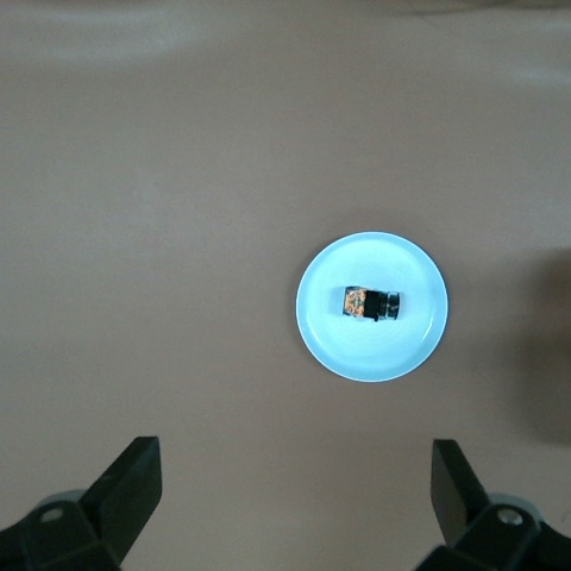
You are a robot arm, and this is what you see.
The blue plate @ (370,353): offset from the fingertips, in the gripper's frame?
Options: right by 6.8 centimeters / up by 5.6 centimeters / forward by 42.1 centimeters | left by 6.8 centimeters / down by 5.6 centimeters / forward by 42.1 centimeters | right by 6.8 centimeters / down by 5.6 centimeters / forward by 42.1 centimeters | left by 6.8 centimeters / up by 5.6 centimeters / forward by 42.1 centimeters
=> right by 6.8 centimeters / down by 5.6 centimeters / forward by 42.1 centimeters
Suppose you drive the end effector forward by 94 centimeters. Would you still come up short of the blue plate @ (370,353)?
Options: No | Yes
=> No
